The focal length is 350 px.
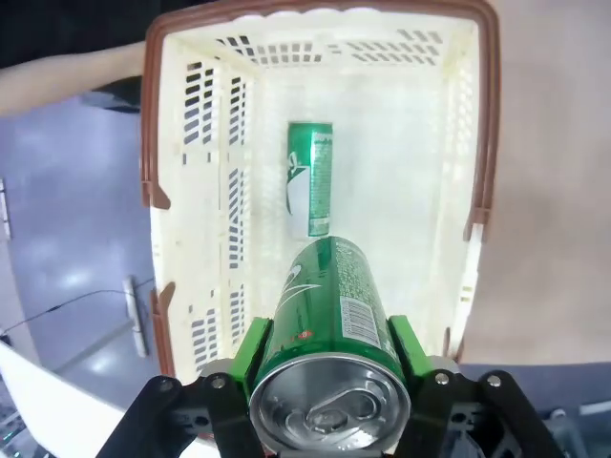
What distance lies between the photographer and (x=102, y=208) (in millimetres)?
1570

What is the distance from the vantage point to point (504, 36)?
31.3 centimetres

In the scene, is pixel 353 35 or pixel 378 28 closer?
pixel 378 28

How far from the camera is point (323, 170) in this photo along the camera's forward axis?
37.1cm

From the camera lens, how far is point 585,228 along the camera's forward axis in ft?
1.09

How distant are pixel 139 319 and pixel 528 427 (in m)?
1.91

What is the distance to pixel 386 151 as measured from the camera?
38.6 cm

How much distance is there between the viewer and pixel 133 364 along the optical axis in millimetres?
1794

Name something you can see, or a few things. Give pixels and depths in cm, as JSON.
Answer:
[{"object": "held can", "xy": [331, 316], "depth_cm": 11.6}]

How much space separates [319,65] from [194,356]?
33.8 centimetres

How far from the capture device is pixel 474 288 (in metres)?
0.21

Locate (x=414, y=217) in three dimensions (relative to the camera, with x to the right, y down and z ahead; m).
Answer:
(0.130, -0.021, 0.394)

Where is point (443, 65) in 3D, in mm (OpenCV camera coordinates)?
(136, -166, 293)

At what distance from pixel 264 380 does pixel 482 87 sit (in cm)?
18.9

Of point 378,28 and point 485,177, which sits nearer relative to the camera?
point 485,177

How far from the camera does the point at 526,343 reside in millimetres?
386

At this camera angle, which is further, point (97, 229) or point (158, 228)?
point (97, 229)

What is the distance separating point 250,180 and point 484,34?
0.32m
